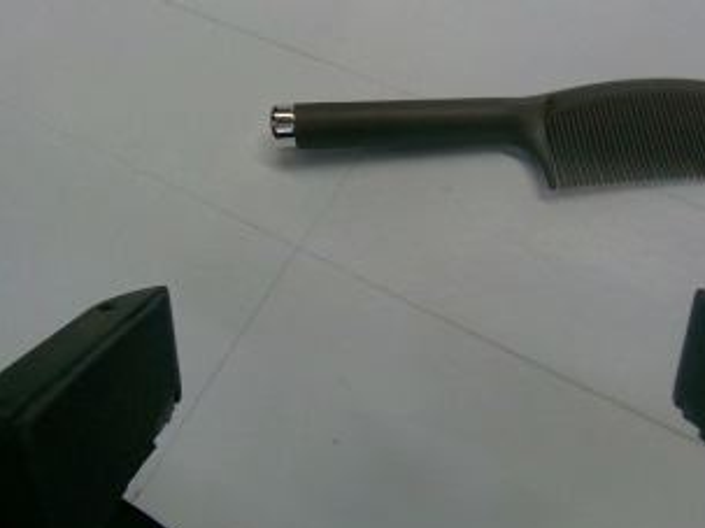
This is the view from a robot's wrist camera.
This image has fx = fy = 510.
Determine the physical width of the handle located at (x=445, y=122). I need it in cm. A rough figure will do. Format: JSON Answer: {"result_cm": 2}
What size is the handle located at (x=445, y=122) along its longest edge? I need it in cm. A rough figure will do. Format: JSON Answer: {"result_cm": 10}
